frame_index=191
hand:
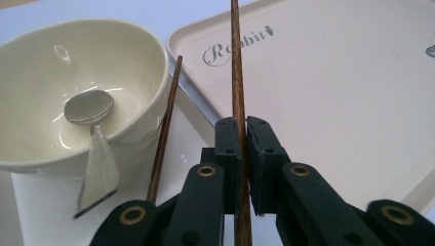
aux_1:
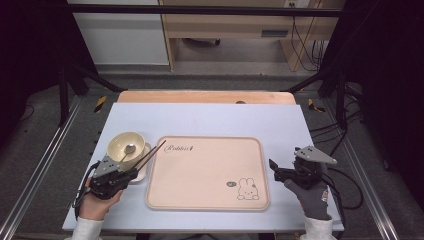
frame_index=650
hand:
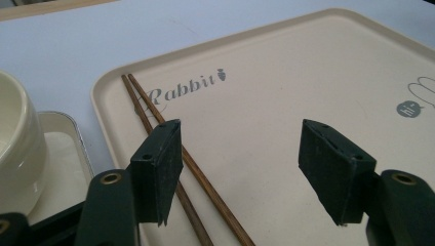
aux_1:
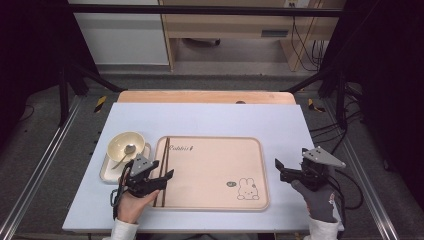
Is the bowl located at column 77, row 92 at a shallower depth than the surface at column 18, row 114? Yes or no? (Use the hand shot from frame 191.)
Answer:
no
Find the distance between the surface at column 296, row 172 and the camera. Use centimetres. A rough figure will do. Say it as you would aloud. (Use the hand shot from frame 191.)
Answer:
seven centimetres
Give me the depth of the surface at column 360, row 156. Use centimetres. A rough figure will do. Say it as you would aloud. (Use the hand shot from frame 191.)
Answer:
eighteen centimetres
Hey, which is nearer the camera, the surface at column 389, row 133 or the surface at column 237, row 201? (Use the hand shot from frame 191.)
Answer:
the surface at column 237, row 201
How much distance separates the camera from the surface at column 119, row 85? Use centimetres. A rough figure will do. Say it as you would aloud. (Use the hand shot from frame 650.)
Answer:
twenty-two centimetres
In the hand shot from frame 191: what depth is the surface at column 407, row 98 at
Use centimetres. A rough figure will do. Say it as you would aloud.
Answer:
twenty-one centimetres
